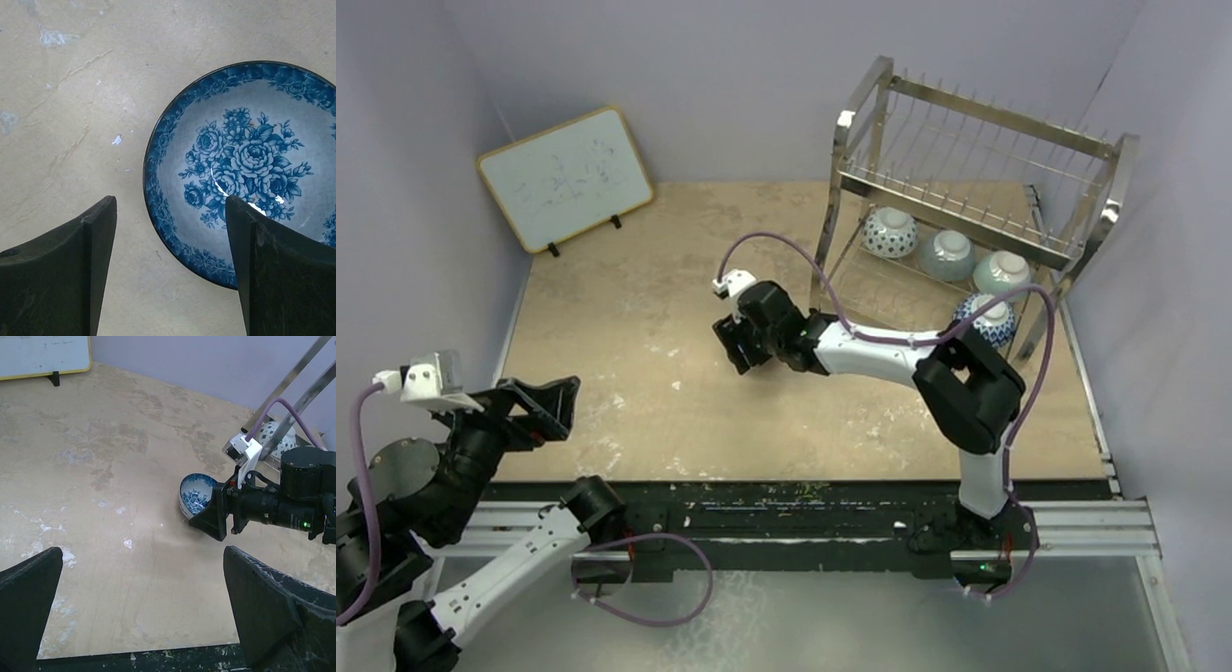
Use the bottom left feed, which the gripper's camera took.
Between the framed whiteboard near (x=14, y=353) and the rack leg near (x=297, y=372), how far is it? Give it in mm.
Best guess: 642 mm.
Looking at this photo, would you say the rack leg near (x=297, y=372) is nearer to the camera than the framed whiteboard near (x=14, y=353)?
no
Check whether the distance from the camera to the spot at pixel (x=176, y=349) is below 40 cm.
no
